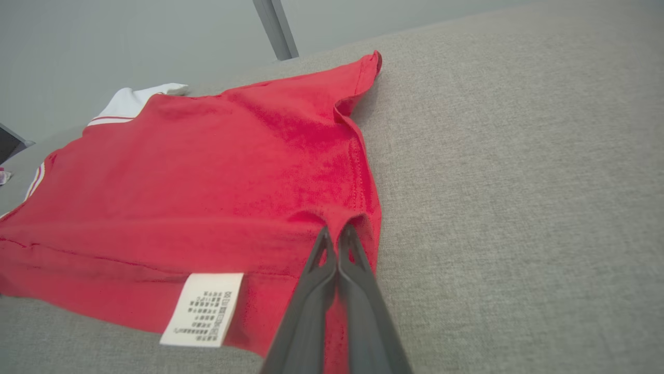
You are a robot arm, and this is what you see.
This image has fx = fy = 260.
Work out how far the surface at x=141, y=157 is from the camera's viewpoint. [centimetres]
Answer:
Approximately 25.4 cm.
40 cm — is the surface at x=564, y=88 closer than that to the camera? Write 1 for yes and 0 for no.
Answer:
1
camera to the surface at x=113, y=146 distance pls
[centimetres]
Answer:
Approximately 28.5 cm.
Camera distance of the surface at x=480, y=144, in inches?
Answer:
Approximately 6.8 in.
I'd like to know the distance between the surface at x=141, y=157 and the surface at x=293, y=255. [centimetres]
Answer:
Approximately 22.1 cm.
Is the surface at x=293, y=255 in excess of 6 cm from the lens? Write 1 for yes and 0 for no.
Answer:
1
